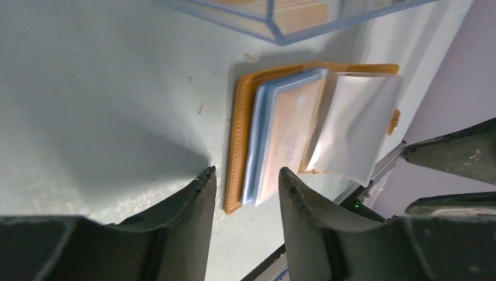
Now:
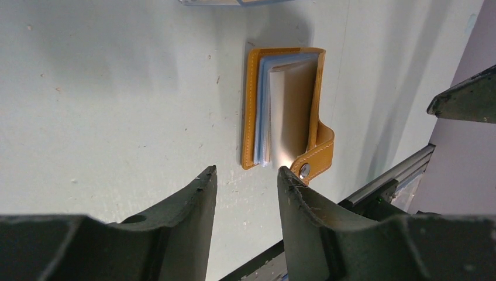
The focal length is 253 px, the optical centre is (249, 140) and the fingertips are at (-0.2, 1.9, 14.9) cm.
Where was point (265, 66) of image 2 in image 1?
[264, 91]
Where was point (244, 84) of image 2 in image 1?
[231, 113]
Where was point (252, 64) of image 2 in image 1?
[243, 92]
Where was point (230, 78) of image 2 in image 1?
[217, 105]
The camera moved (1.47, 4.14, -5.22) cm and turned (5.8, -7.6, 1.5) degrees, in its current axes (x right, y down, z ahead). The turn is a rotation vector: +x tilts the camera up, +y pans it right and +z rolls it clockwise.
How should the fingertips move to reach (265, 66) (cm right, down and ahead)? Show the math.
Same point in image 1: (264, 91)
Lens distortion: small
With the camera's turn undone = (264, 91) rotated by (-5.8, 7.6, -1.5) degrees = (297, 116)
Shift in y = 116 - 66 = 50 px
Pixels from centre = 116 - 140 = -24 px
Depth = (focal length * move down - pixels from centre * move ahead) / shift = (253 * 4.14 - (-24) * (-5.22)) / 50 = (1047.42 - 125.28) / 50 = 922.14 / 50 = 18.4 cm
Right of the camera = (x - centre x) * depth / focal length = (265 - 249) * 18.4 / 253 = 1.2 cm
Down from the camera = (y - centre y) * depth / focal length = (66 - 140) * 18.4 / 253 = -5.4 cm
Offset = (right, down, depth) - fingertips = (1.2, -5.4, 18.4) - (-0.2, 1.9, 14.9) = (1.4, -7.3, 3.5) cm
Would the fingertips close on that exact spot? no
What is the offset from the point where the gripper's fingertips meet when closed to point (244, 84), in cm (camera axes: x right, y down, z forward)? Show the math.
Same point in image 1: (231, 113)
Lens distortion: small
With the camera's turn undone = (231, 113) rotated by (-5.8, 7.6, -1.5) degrees = (264, 139)
Shift in y = 139 - 84 = 55 px
Pixels from centre = 139 - 140 = -1 px
Depth = (focal length * move down - pixels from centre * move ahead) / shift = (253 * 4.14 - (-1) * (-5.22)) / 55 = (1047.42 - 5.22) / 55 = 1042.2 / 55 = 18.9 cm
Right of the camera = (x - centre x) * depth / focal length = (244 - 249) * 18.9 / 253 = -0.4 cm
Down from the camera = (y - centre y) * depth / focal length = (84 - 140) * 18.9 / 253 = -4.2 cm
Offset = (right, down, depth) - fingertips = (-0.4, -4.2, 18.9) - (-0.2, 1.9, 14.9) = (-0.2, -6.1, 4.0) cm
Would the fingertips close on that exact spot? no
